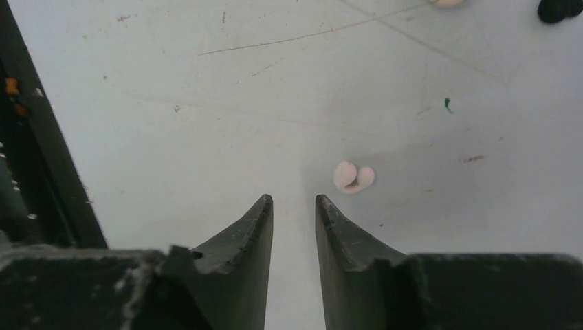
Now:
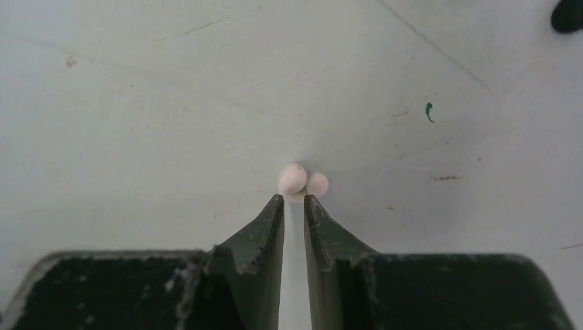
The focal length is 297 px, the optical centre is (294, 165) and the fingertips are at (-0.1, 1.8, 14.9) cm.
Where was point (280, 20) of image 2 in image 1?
[320, 54]
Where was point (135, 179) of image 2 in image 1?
[224, 189]
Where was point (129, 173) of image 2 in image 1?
[219, 185]
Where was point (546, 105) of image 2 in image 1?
[551, 85]
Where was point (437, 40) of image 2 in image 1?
[444, 48]
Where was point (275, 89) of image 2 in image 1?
[322, 105]
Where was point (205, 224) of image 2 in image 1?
[279, 220]
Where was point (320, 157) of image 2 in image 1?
[365, 153]
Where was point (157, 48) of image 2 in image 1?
[234, 89]
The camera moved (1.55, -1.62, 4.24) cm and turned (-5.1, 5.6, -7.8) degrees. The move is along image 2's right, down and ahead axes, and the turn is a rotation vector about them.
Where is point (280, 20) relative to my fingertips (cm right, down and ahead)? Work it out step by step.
Match in image 1: (320, 54)
Lens distortion: small
Corrected for the turn = (320, 54) rotated by (5.1, -5.6, 7.8) degrees = (309, 26)
Disparity in x = 309 − 280 = 29 px
Pixels from centre = 309 − 294 = 15 px
Depth = (focal length × move right − pixels from centre × move ahead) ÷ disparity = (297 × 1.55 − 15 × 4.24) ÷ 29 = (460.35 − 63.6) ÷ 29 = 396.75 ÷ 29 = 13.7 cm
Right of the camera = (x − centre x) × depth ÷ focal length = (280 − 294) × 13.7 ÷ 297 = -0.6 cm
Down from the camera = (y − centre y) × depth ÷ focal length = (20 − 165) × 13.7 ÷ 297 = -6.7 cm
Offset = (right, down, depth) − fingertips = (-0.6, -6.7, 13.7) − (-0.1, 1.8, 14.9) = (-0.5, -8.5, -1.2) cm
Between the fingers? no
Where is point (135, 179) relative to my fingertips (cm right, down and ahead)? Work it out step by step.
Match in image 1: (224, 189)
Lens distortion: small
Corrected for the turn = (224, 189) rotated by (5.1, -5.6, 7.8) degrees = (192, 151)
Disparity in x = 192 − 135 = 57 px
Pixels from centre = 192 − 294 = -102 px
Depth = (focal length × move right − pixels from centre × move ahead) ÷ disparity = (297 × 1.55 − (-102) × 4.24) ÷ 57 = (460.35 − (-432.48)) ÷ 57 = 892.83 ÷ 57 = 15.7 cm
Right of the camera = (x − centre x) × depth ÷ focal length = (135 − 294) × 15.7 ÷ 297 = -8.4 cm
Down from the camera = (y − centre y) × depth ÷ focal length = (179 − 165) × 15.7 ÷ 297 = 0.7 cm
Offset = (right, down, depth) − fingertips = (-8.4, 0.7, 15.7) − (-0.1, 1.8, 14.9) = (-8.3, -1.1, 0.8) cm
Between the fingers? no
